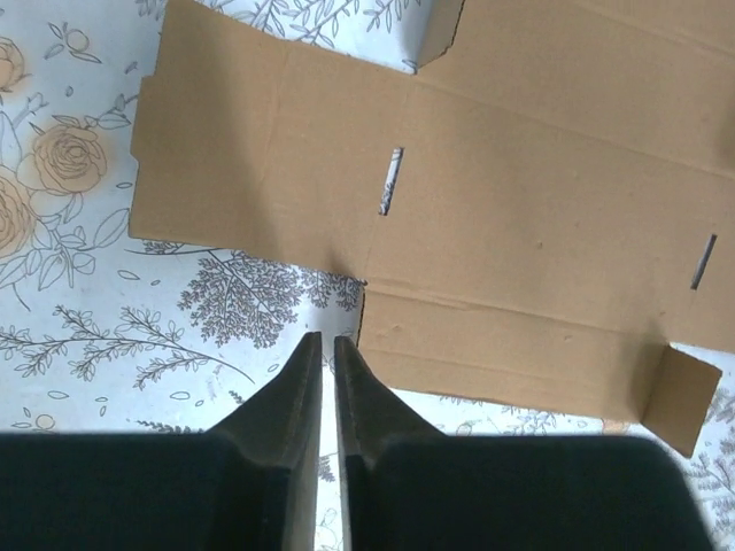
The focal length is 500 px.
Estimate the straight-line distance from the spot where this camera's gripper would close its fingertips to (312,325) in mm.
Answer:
79

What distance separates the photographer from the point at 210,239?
0.676 feet

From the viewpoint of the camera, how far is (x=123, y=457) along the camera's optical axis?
3.1cm

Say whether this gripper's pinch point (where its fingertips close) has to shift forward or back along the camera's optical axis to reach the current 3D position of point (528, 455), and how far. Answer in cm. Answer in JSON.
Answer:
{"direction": "back", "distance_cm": 11.5}

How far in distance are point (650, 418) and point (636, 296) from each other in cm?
6.9

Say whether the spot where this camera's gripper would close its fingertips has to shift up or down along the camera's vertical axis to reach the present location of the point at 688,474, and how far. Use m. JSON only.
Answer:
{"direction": "down", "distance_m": 0.099}

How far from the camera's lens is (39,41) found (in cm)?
17.5

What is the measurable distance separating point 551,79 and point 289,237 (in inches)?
5.37

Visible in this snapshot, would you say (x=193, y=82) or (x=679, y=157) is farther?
(x=679, y=157)

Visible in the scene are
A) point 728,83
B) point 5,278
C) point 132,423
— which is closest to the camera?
point 5,278

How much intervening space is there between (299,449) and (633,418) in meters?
0.271

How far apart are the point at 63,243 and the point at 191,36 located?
97 mm

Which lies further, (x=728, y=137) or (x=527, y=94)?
(x=728, y=137)

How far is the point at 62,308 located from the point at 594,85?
9.99 inches

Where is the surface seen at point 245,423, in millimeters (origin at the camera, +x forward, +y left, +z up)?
(81, 20, -25)

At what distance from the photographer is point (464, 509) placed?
0.031m

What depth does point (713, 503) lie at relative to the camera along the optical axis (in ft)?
1.027

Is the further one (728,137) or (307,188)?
(728,137)

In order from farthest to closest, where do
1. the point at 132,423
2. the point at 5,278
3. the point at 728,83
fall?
the point at 728,83
the point at 132,423
the point at 5,278

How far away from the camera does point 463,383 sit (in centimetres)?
24.9

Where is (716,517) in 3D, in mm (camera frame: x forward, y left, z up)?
(316, -216, -151)

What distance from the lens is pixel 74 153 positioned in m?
0.186

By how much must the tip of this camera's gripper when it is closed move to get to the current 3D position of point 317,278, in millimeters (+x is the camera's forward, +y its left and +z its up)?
(73, 11, 19)

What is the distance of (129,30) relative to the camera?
182 millimetres

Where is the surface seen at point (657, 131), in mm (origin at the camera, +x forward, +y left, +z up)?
(243, -138, 69)

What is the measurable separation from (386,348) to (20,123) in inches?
7.01

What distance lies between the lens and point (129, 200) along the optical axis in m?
0.195
